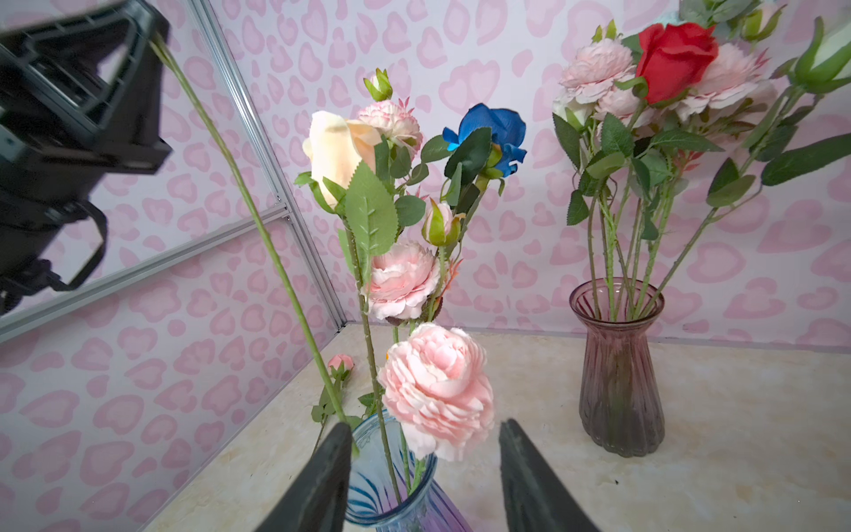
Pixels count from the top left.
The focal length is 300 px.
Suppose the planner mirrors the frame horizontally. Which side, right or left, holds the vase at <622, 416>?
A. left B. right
A
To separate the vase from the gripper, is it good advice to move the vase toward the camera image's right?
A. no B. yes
B
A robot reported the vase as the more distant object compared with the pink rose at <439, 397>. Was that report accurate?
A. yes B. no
A
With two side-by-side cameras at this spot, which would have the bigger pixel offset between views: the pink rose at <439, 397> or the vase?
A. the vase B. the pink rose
B
